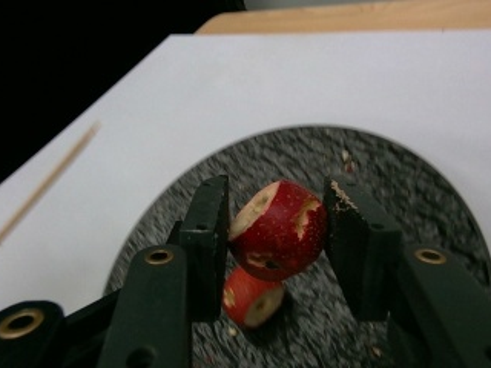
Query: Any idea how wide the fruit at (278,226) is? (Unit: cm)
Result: Maybe 2.8 cm.
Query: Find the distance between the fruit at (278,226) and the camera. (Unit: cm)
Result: 9.0 cm from the camera.
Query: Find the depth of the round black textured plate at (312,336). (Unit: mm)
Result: 156 mm, roughly.
